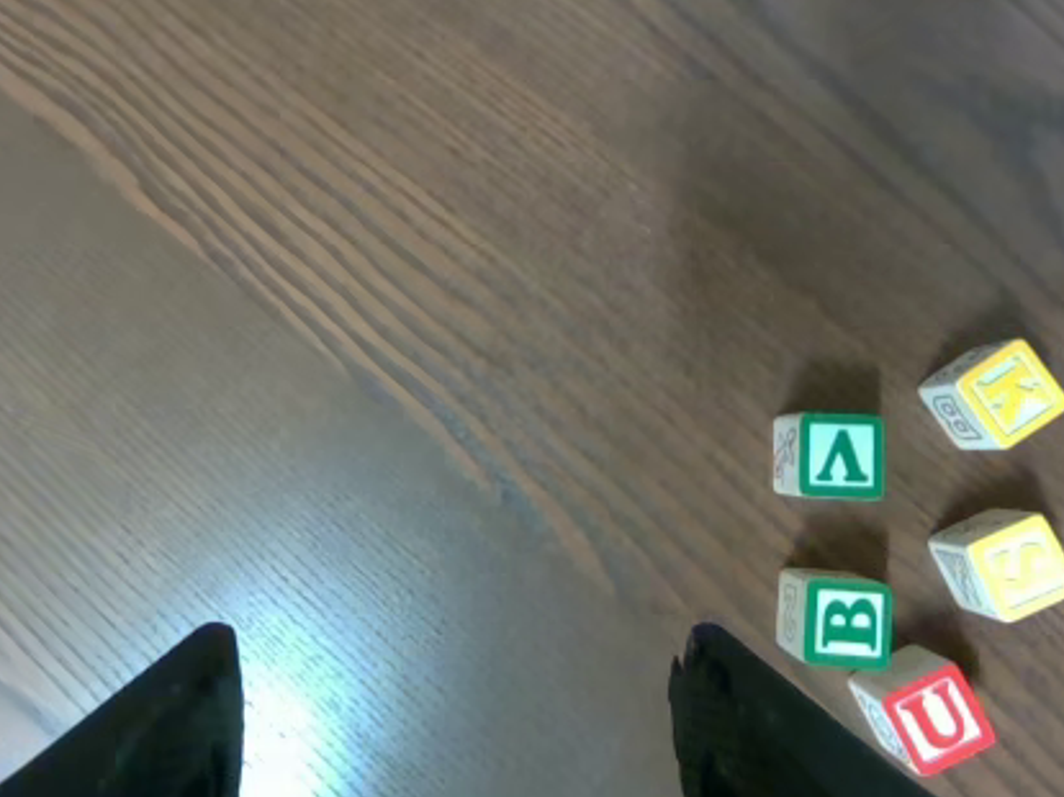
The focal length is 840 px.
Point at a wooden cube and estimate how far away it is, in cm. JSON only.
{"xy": [1001, 559], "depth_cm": 29.3}
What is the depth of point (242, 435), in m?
0.346
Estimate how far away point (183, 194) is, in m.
0.358
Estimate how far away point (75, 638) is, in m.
0.344
